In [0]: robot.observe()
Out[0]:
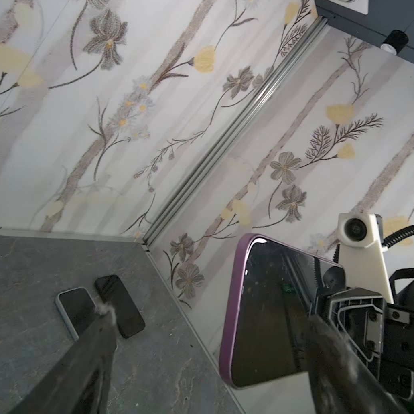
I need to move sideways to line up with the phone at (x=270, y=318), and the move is 0.034 meters to the right.
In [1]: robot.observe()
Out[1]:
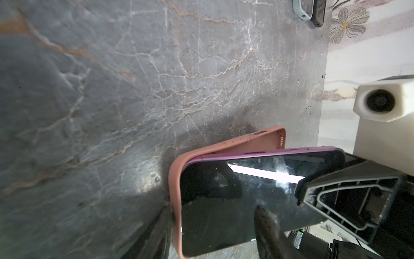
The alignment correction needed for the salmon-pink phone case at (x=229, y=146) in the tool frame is 0.015 meters to the right and 0.023 meters up.
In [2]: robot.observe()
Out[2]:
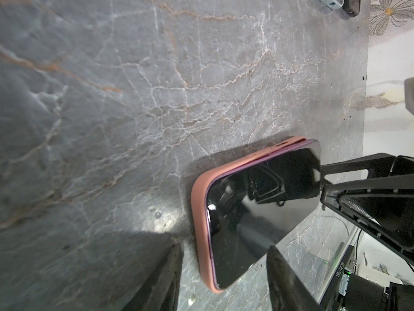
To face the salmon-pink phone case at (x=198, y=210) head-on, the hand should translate 0.012 meters to the left and 0.018 meters up.
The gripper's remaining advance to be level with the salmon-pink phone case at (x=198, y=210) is 0.012 meters.
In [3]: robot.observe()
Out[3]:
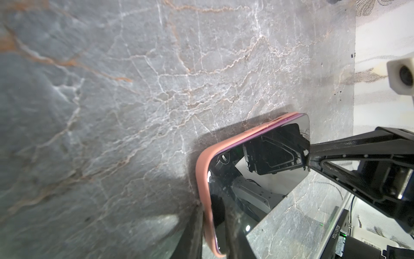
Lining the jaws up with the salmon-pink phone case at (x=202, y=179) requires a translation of 0.005 meters to the left and 0.022 meters up.
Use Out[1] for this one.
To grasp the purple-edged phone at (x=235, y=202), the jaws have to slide right.
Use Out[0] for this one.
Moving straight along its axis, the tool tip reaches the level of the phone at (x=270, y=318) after 0.036 meters.
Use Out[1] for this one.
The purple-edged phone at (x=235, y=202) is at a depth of 0.104 meters.
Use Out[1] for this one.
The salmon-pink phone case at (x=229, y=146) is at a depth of 0.118 meters.
